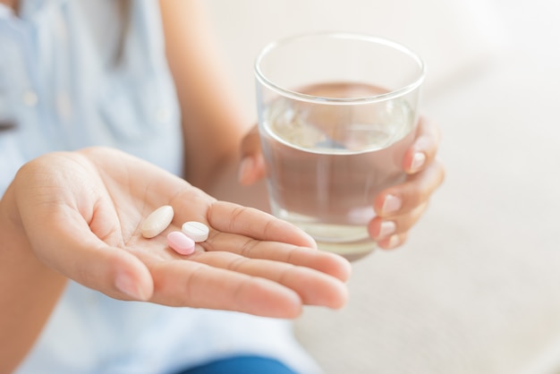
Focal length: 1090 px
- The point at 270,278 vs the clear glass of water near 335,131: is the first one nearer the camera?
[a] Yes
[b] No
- a
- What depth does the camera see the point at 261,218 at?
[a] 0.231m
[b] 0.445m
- b
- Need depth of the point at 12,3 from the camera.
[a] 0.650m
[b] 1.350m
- a
